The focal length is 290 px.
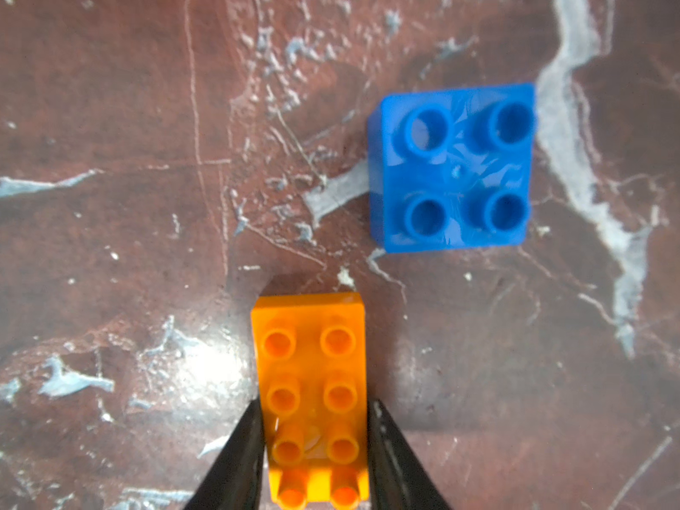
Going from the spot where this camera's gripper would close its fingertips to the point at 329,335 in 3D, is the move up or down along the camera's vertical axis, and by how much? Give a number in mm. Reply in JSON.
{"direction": "up", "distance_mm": 28}

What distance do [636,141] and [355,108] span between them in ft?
0.296

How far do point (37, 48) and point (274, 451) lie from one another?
13.5cm

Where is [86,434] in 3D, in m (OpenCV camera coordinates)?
(-0.099, 0.065, 0.103)

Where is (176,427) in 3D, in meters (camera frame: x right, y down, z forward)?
(-0.062, 0.061, 0.104)

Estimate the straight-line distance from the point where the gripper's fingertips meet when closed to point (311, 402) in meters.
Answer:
0.014

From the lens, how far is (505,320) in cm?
11.2

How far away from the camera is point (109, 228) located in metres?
0.091

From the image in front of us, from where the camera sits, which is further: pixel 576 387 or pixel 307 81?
pixel 576 387

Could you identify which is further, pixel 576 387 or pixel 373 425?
pixel 576 387

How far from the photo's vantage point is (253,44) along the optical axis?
0.280ft

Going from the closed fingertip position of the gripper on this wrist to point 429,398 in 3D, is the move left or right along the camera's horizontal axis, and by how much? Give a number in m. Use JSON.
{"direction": "right", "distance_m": 0.042}

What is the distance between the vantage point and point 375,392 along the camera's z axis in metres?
0.114

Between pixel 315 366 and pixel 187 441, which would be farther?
pixel 187 441

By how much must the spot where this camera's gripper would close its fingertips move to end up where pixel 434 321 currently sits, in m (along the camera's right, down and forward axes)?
(0.042, -0.027, 0.013)

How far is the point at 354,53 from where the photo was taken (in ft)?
0.287

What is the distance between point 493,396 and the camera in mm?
116

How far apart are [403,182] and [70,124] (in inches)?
4.16

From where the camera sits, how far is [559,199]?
0.103 m

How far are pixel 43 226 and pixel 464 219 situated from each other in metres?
0.134

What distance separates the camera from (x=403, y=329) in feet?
0.355

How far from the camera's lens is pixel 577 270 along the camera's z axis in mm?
109

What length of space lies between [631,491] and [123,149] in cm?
21.4

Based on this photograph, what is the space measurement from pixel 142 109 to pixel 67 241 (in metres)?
0.050

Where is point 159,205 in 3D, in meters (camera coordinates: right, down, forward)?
(-0.061, -0.016, 0.090)
